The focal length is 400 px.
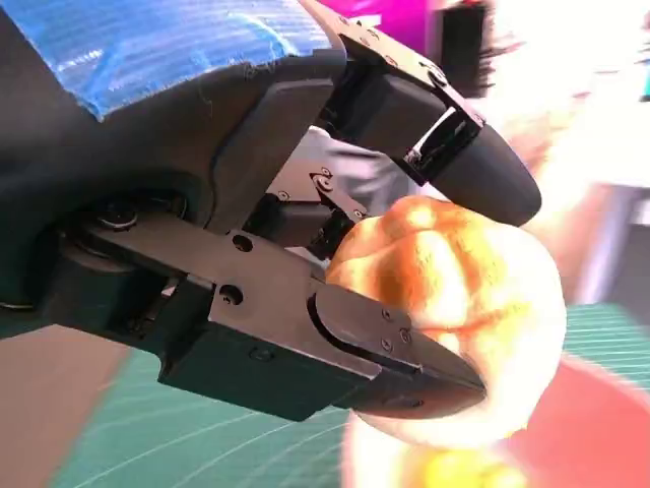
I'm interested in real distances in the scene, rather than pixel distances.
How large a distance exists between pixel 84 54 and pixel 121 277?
3.0 centimetres

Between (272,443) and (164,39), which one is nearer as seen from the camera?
(164,39)

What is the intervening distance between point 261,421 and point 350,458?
161 millimetres

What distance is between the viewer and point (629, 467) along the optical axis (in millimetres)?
249

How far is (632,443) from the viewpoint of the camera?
24.7 cm

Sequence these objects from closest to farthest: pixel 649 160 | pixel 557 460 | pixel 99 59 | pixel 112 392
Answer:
pixel 99 59
pixel 557 460
pixel 112 392
pixel 649 160

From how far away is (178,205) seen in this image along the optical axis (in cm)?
7.0

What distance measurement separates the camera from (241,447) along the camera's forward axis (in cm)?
34.2

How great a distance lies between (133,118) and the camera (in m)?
0.052

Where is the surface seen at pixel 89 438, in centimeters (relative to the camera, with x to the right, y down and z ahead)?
(-21.0, 17.3, 35.5)

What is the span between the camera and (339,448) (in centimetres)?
33.7

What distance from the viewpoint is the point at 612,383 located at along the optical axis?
25.5cm

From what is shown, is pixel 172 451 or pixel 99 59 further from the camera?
pixel 172 451

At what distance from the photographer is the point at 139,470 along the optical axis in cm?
32.5

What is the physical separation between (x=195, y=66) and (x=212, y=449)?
1.174 feet

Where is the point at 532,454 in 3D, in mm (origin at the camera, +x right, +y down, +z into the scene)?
(158, 157, 298)

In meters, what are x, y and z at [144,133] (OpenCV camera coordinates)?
(-0.025, -0.015, 0.054)

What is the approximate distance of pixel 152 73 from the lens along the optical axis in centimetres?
5.2

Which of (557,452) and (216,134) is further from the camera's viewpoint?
(557,452)

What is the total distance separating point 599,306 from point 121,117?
0.579 metres

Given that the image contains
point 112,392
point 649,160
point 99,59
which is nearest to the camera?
point 99,59

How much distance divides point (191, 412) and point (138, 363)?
105 millimetres
